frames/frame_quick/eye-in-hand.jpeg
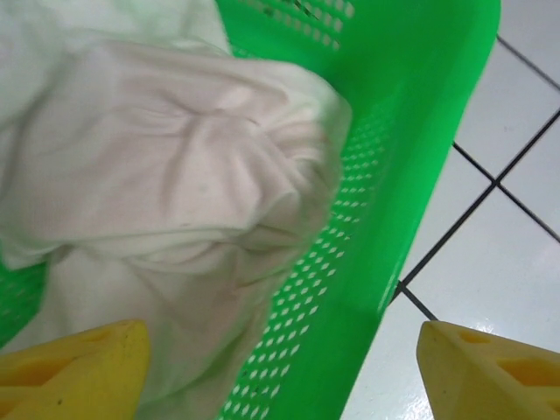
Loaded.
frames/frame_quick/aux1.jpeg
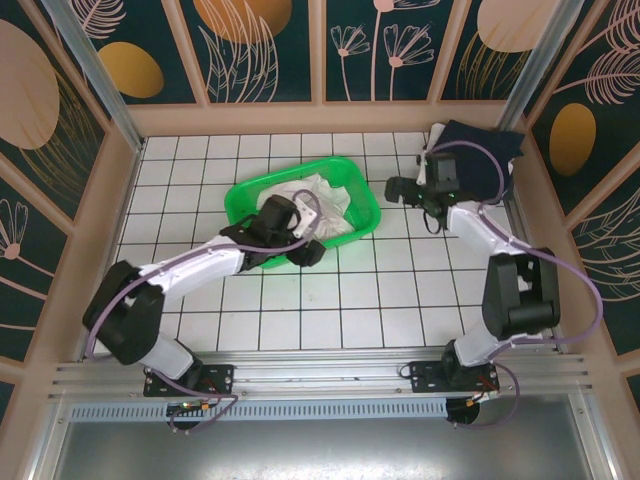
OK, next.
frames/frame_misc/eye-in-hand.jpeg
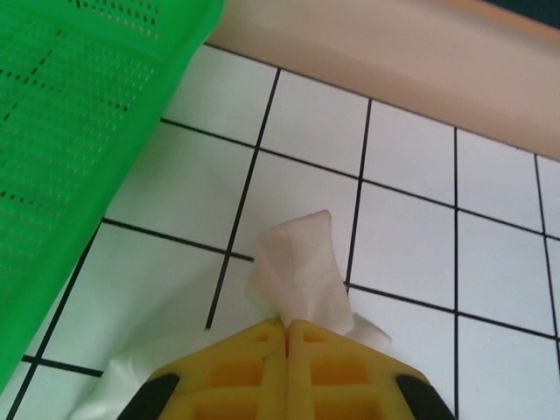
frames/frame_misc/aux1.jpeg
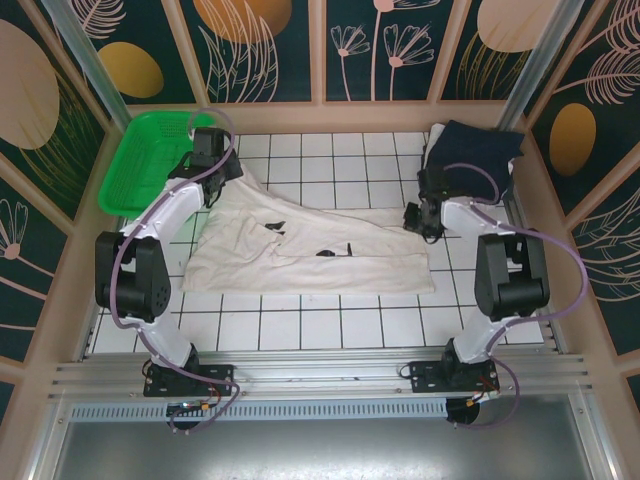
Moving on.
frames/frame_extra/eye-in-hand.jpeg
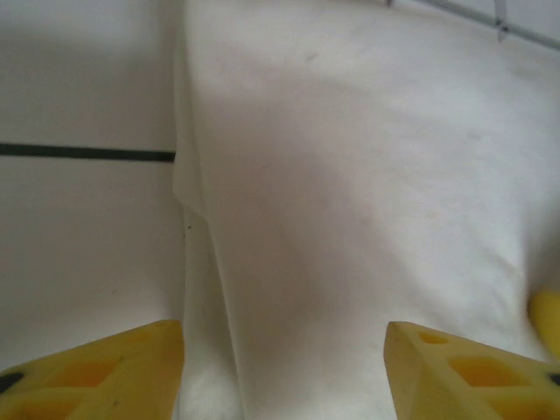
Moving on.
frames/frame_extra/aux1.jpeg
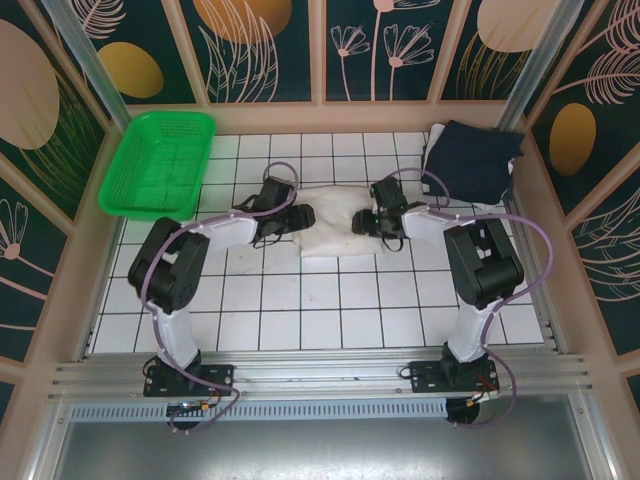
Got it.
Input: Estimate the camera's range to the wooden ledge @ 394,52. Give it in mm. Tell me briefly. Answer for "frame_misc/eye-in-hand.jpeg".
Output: Estimated at 322 millimetres.
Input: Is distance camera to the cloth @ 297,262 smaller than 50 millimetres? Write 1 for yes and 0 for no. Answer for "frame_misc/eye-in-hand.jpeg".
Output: 0
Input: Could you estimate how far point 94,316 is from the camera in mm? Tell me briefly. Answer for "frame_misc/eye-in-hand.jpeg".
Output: Close to 235 millimetres.
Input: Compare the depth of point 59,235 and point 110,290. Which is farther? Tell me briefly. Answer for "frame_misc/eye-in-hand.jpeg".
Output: Probably point 110,290.
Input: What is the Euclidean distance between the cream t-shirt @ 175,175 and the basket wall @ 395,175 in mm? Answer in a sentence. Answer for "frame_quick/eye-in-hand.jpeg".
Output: It's about 94 millimetres.
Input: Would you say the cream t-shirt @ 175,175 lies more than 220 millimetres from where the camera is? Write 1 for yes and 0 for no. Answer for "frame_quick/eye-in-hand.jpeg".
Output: 0
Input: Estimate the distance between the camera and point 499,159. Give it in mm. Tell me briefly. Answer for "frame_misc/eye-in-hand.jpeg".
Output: Estimated at 368 millimetres.
